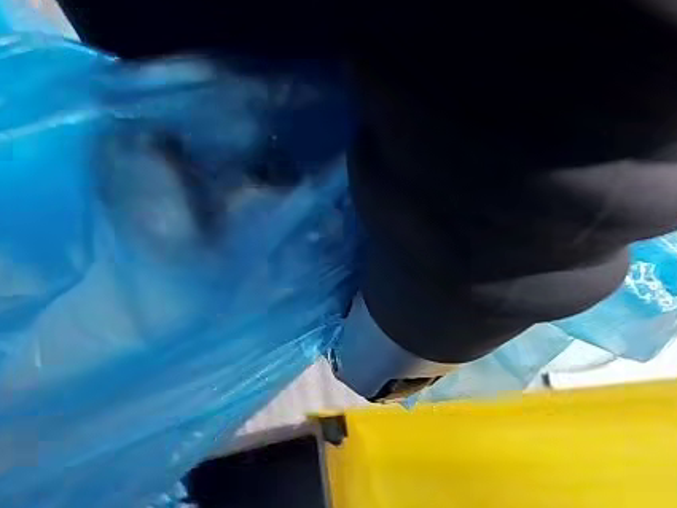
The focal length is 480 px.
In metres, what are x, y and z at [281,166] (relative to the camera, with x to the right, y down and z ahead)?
(-0.011, -0.017, 0.100)

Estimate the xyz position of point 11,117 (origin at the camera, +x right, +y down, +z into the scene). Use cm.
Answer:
(-6.0, -2.5, 9.8)

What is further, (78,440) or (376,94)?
(78,440)

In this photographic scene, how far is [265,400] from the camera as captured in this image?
4.75 inches

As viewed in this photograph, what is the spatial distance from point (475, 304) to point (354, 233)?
0.111ft

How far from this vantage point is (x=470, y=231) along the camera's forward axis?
7.1cm

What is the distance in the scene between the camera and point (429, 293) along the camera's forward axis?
8.2 cm

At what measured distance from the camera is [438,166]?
68mm

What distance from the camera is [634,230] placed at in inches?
2.64

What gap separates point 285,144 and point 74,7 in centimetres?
5.0

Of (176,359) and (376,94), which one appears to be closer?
(376,94)

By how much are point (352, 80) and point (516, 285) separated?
4.1 cm

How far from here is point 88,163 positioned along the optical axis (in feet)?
0.334

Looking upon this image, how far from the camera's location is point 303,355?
0.381ft

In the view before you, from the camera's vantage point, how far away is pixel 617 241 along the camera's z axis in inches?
2.74

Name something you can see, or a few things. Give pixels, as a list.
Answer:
- bag (51, 306)
